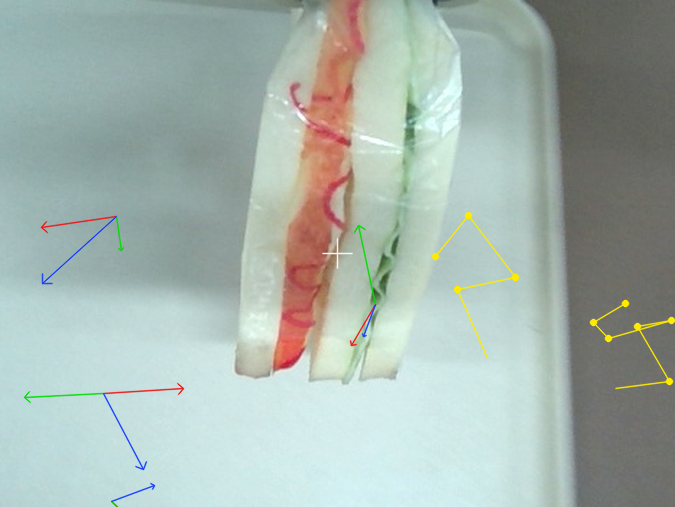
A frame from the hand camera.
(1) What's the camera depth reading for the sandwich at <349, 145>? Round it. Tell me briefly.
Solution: 5 inches or so.
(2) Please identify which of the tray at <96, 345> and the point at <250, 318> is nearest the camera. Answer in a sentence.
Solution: The point at <250, 318> is closer to the camera.
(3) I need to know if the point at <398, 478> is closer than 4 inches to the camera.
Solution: No.
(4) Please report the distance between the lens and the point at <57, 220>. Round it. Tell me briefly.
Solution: 9 inches.
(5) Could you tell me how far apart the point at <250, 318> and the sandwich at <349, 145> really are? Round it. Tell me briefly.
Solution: Around 2 inches.
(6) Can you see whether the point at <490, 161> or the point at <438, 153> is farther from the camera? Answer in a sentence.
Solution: That's the point at <490, 161>.
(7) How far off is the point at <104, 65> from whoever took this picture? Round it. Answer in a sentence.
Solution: The point at <104, 65> sits about 10 inches away.
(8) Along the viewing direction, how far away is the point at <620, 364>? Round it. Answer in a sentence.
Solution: I'd estimate 9 inches.
